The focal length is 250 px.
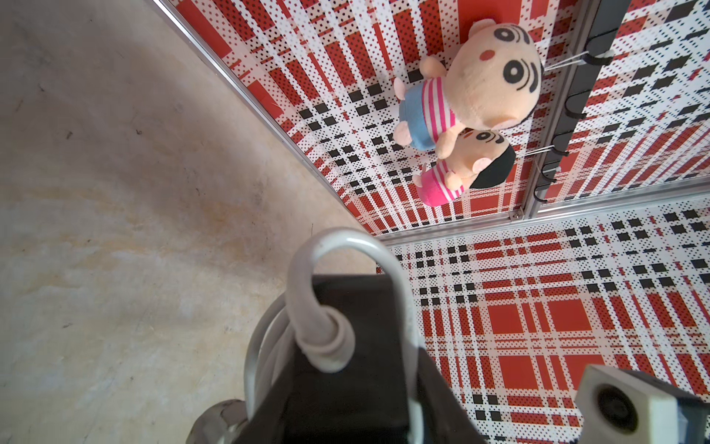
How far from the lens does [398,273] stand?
0.09m

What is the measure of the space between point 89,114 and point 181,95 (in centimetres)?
9.3

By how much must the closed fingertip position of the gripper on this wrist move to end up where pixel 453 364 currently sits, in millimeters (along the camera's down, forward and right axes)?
(317, 581, 257)

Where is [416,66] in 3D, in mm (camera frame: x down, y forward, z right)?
(-218, 380, 88)

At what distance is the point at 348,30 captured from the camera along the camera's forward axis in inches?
13.35

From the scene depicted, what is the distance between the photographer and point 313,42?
35.5 cm

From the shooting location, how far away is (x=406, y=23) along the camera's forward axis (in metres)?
0.33

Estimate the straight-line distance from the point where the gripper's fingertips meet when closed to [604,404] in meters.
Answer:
0.16

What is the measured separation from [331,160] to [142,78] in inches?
14.49

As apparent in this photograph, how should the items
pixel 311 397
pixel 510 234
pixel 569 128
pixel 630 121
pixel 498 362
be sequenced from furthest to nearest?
pixel 510 234
pixel 498 362
pixel 630 121
pixel 569 128
pixel 311 397

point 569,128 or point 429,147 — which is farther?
point 569,128

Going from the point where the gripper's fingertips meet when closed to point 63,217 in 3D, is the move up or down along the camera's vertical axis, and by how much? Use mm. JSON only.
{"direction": "up", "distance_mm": 52}

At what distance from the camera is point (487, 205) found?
2.334ft

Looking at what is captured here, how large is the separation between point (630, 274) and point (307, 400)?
2.846ft

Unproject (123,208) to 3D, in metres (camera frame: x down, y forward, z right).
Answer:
(-0.008, 0.209, -0.198)

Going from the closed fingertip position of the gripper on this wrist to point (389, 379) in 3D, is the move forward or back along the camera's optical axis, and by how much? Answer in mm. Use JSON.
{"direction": "back", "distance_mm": 24}

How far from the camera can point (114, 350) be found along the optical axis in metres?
0.19

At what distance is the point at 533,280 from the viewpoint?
0.68m

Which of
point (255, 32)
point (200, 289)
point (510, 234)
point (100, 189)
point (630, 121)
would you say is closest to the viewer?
point (100, 189)

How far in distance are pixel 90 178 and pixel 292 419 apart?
0.793 ft

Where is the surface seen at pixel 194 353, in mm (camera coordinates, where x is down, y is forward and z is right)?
(121, 240, -159)

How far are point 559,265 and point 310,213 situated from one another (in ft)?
2.20

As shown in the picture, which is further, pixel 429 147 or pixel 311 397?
pixel 429 147

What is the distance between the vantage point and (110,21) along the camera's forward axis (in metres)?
0.22

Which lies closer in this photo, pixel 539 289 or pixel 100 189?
pixel 100 189

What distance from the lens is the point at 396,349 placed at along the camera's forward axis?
0.248ft

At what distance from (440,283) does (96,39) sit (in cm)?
80.3
